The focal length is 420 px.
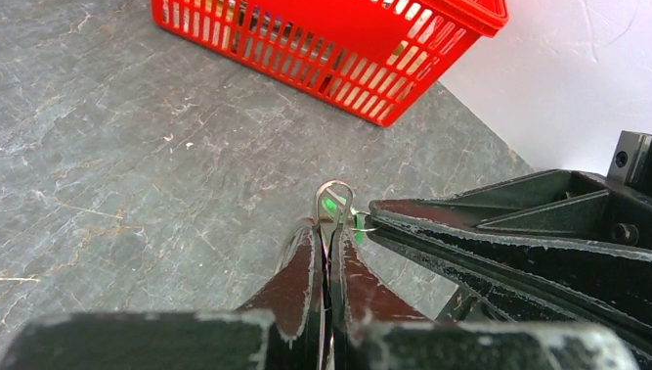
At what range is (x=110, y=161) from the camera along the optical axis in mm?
462

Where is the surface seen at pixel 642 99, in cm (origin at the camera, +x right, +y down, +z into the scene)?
(50.6, -13.7, 65.7)

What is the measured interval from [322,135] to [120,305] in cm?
33.8

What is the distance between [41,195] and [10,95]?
13.4 centimetres

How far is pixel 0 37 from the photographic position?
496 mm

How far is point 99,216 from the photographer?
16.67 inches

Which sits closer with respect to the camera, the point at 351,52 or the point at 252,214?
the point at 252,214

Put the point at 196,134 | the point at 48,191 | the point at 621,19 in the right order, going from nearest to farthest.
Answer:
the point at 48,191 → the point at 196,134 → the point at 621,19

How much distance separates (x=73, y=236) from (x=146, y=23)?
0.34 metres

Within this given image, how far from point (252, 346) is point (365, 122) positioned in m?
0.64

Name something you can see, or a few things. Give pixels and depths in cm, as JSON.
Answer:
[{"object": "bench", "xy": [61, 143], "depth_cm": 45.2}]

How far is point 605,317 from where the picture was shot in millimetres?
107

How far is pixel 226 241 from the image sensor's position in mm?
460

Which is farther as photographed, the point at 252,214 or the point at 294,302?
the point at 252,214

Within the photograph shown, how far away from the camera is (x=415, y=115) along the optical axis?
718mm

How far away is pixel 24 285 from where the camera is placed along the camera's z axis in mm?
367

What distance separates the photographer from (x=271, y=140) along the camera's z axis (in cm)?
56.4

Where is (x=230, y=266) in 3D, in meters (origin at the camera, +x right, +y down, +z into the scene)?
(-0.100, 0.086, 0.446)
